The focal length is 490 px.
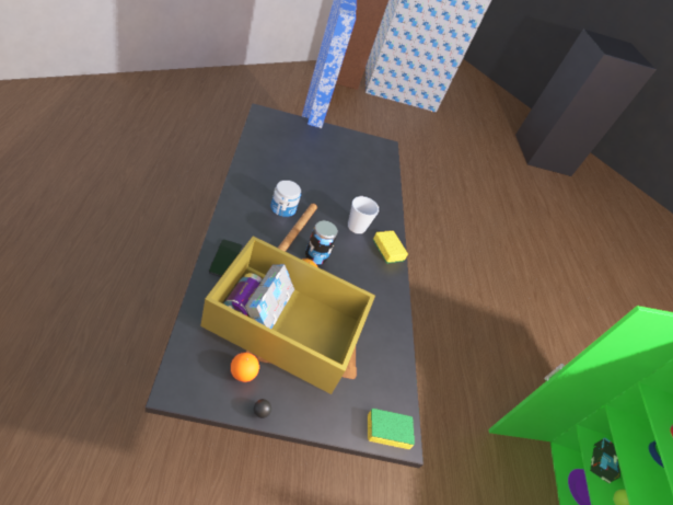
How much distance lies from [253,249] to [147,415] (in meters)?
0.799

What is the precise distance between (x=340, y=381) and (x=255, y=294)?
1.040 ft

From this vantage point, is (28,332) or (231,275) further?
(28,332)

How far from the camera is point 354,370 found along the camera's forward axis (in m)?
1.318

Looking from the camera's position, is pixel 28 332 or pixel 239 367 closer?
pixel 239 367

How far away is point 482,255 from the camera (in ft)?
9.328

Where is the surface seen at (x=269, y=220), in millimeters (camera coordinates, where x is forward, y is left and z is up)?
(1604, 222, 105)

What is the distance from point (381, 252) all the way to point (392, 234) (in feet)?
0.252

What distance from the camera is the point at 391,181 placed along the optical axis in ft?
6.390

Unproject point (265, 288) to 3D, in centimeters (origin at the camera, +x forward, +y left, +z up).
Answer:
(129.3, 19.0, -9.6)

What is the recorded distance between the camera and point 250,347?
1.251m

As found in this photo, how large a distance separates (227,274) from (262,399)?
32.3 cm

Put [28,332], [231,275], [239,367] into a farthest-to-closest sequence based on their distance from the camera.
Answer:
[28,332]
[231,275]
[239,367]

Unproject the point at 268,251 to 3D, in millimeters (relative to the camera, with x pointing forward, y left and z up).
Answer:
(1373, 193, 3)

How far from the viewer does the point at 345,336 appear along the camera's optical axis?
1.380 meters

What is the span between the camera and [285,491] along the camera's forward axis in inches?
66.80

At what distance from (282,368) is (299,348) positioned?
114 millimetres

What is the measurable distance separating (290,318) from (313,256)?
229 mm

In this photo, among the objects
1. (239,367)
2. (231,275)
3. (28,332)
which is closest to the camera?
(239,367)

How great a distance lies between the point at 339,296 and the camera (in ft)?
4.559

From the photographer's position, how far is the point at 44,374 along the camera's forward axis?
66.89 inches

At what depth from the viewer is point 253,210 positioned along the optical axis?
1613 millimetres
